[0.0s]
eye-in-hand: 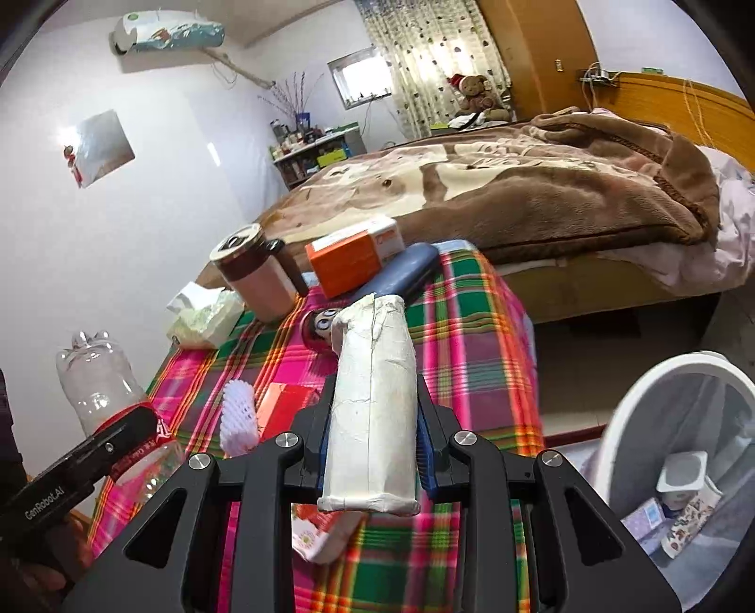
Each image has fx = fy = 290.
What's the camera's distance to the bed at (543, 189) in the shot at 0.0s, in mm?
487 mm.
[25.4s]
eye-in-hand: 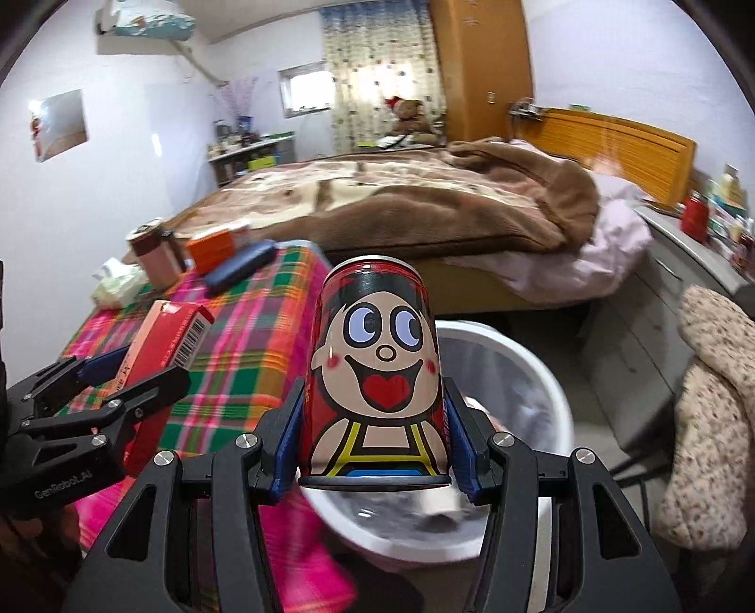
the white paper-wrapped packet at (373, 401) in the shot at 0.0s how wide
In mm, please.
28 mm.
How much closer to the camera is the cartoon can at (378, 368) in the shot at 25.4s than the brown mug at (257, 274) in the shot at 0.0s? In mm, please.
283 mm.
